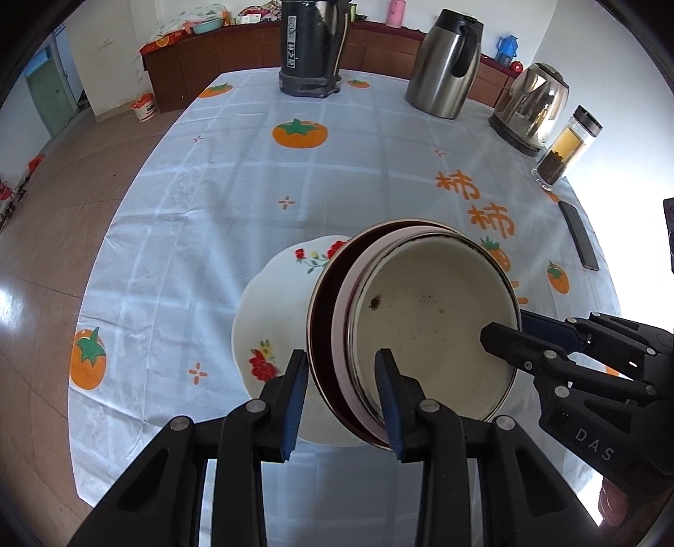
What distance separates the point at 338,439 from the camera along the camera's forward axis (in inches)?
6.72

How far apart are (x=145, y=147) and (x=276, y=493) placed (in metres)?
2.542

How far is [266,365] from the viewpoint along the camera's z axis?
19.6 cm

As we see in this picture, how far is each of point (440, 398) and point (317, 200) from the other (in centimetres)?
25.9

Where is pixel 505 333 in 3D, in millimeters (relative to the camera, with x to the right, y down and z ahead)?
(91, 24, 120)

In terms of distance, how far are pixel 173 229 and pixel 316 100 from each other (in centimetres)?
37.2

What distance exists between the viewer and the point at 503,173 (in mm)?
386

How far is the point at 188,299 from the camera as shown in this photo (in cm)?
24.2

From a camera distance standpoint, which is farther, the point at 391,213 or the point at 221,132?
the point at 221,132

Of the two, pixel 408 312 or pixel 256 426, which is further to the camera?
pixel 408 312

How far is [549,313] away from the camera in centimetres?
27.8

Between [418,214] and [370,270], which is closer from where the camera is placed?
[370,270]

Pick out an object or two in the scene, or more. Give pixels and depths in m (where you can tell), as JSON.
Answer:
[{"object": "table", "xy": [236, 177], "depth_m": 0.312}, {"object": "tea jar", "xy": [567, 147]}, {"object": "black flask", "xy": [312, 46]}, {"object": "steel jug", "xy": [447, 67]}, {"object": "kettle", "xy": [533, 110]}, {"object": "phone", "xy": [581, 240]}]

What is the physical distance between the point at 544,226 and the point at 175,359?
0.581 metres

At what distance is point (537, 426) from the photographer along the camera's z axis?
216 mm

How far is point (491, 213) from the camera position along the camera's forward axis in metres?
0.332

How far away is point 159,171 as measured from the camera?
0.313m

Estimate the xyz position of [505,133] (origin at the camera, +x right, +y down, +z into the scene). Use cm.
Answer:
(39.9, -37.7, 44.4)
